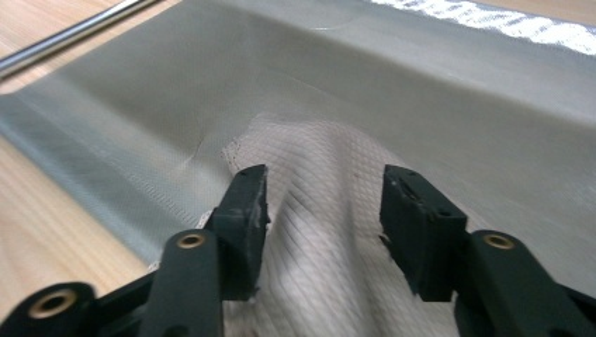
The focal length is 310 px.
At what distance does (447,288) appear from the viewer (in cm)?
7.4

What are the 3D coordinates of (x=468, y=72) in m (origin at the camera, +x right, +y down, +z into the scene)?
(0.103, -0.058, 0.183)

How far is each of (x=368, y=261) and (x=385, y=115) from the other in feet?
0.303

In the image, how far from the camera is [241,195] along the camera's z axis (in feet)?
0.261

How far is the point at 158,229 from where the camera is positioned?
142mm

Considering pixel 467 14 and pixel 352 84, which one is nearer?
pixel 352 84

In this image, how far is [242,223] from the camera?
0.231 feet

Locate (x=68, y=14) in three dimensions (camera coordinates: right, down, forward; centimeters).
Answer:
(-23.5, -15.8, 31.1)

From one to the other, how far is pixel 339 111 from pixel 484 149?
0.076 metres

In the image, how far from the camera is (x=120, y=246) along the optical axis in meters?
0.140

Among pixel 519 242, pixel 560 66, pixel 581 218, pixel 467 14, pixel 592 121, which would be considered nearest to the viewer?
pixel 519 242

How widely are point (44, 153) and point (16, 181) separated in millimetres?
21

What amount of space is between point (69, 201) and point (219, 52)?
14.0cm

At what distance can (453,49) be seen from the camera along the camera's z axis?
0.198m

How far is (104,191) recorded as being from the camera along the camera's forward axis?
6.31 inches

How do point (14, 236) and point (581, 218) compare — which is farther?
point (14, 236)

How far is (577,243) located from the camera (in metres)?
0.116

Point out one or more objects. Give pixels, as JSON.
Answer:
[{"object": "crumpled cloth", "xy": [331, 232]}]
